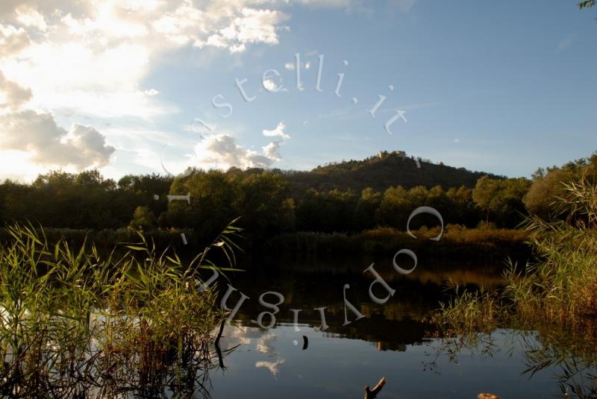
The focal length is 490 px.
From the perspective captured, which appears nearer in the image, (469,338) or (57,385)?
(57,385)

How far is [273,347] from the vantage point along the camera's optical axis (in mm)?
8375

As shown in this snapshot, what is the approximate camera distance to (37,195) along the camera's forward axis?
44.6 metres

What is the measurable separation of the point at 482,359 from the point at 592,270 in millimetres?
3018

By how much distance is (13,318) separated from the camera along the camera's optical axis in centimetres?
498

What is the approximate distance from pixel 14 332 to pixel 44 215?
4332 cm

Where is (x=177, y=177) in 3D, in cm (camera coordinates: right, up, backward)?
(-1249, 224, -5097)

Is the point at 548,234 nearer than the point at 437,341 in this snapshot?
No

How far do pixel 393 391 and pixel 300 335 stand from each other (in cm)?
334

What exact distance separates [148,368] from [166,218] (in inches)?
1464

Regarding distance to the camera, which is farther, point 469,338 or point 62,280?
point 469,338

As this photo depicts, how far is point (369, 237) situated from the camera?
37.8 m

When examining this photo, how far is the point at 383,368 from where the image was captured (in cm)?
723

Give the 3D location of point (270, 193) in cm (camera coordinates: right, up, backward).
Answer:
(-239, 51, -4191)

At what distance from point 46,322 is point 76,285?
73cm

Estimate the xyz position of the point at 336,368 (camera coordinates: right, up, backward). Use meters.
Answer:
(0.56, -2.46, -7.13)

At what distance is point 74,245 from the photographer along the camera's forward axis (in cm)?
3247

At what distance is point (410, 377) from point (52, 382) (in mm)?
4471

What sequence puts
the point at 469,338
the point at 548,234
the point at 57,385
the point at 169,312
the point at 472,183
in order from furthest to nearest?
the point at 472,183 > the point at 548,234 > the point at 469,338 > the point at 169,312 > the point at 57,385

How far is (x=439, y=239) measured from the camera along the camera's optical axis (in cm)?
3491

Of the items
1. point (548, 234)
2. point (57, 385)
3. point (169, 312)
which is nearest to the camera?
point (57, 385)

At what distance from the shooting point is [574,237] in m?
9.57

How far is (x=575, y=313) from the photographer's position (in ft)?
30.8
